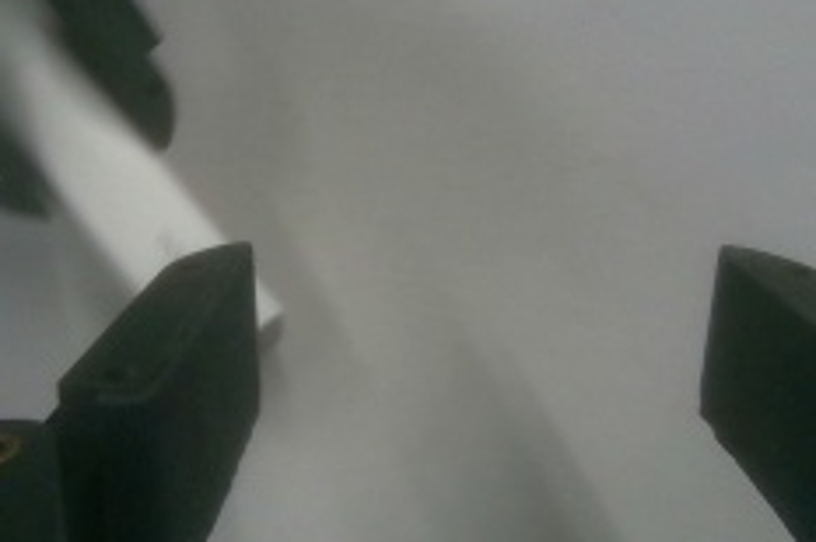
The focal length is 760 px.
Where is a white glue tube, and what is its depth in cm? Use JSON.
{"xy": [120, 197], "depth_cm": 14.0}
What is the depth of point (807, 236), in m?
0.172
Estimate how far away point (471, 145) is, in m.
0.191
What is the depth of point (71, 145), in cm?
14.2
